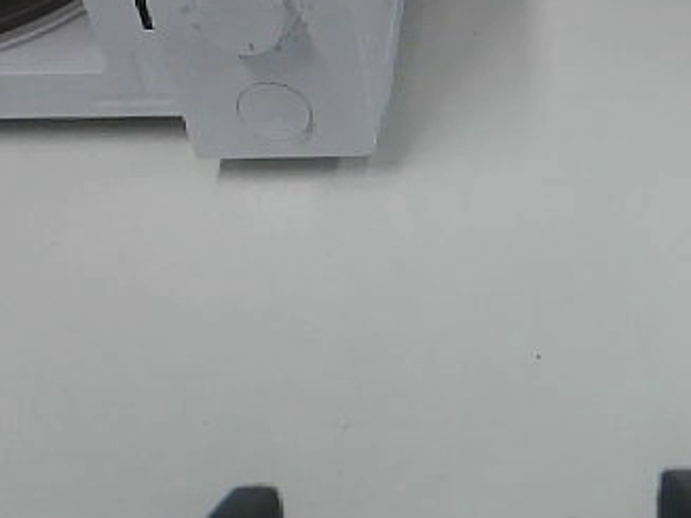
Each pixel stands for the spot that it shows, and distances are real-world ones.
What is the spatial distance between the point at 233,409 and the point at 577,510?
0.151m

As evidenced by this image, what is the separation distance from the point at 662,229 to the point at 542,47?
6.34 inches

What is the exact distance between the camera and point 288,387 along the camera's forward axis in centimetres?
45.9

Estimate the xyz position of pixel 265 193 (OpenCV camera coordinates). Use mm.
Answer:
(-41, -33, 549)

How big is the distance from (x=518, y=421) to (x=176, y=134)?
26.5 centimetres

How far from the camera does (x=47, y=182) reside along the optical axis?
0.573 metres

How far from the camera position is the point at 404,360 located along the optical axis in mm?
461

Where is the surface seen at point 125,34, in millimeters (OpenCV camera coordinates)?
(-99, -102, 501)

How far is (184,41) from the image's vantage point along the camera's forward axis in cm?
49.5

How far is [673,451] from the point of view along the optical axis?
0.411 m

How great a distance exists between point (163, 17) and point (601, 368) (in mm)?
248

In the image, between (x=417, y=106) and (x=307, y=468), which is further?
(x=417, y=106)

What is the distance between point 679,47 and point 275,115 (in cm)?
24.2

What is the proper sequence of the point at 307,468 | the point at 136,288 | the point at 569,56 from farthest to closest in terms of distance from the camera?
the point at 569,56, the point at 136,288, the point at 307,468

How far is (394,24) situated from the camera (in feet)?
1.902

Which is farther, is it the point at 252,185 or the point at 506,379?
the point at 252,185

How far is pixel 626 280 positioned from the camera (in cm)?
47.7

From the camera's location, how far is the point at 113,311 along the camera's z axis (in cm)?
50.4

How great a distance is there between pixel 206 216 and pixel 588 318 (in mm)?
199

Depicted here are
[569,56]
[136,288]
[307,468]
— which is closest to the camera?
[307,468]

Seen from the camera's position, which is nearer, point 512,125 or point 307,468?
point 307,468

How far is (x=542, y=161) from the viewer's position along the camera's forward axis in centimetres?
54.0

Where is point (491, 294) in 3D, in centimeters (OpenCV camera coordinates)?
(6.7, 1.7, 48.1)
